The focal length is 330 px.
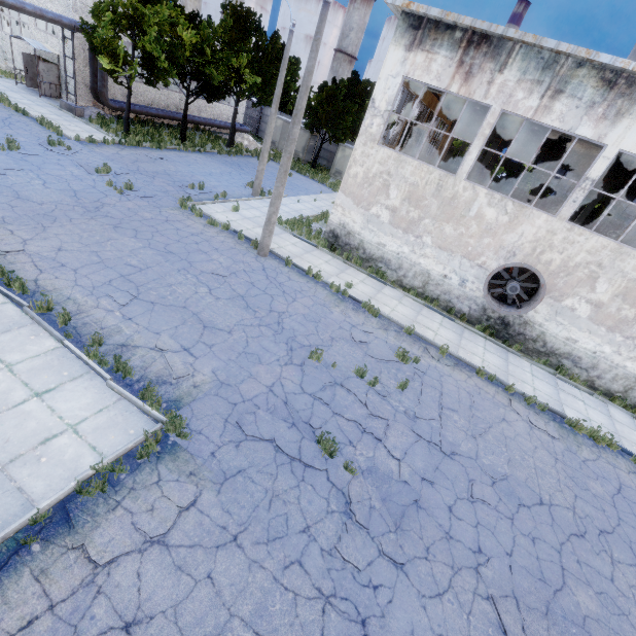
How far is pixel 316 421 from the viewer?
305 inches

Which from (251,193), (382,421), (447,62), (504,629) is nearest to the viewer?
(504,629)

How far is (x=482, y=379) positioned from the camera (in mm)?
11788

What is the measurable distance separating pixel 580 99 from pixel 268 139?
1462cm

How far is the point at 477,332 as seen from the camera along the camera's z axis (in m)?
14.7

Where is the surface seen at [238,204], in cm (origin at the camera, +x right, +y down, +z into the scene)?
(-423, -604, 1737)

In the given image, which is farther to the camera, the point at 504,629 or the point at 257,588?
the point at 504,629

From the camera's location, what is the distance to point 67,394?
639cm

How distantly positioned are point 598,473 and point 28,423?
13976 mm

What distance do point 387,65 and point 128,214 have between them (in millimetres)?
12196

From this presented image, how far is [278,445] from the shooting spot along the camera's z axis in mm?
6927

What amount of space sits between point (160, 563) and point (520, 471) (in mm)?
8501

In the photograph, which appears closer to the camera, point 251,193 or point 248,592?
point 248,592

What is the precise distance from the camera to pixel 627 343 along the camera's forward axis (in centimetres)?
1287

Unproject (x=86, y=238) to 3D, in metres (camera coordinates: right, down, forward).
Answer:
(-7.71, -2.67, 10.95)

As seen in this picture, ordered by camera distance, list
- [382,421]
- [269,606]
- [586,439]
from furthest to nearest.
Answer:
[586,439] → [382,421] → [269,606]

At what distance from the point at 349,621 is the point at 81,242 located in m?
12.1

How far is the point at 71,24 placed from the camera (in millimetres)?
20057

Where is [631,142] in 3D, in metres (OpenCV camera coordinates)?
(10.44, -5.85, 10.89)

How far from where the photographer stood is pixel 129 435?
6135mm

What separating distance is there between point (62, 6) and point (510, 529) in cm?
3608

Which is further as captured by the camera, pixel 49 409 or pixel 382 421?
pixel 382 421

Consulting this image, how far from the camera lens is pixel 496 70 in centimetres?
1183
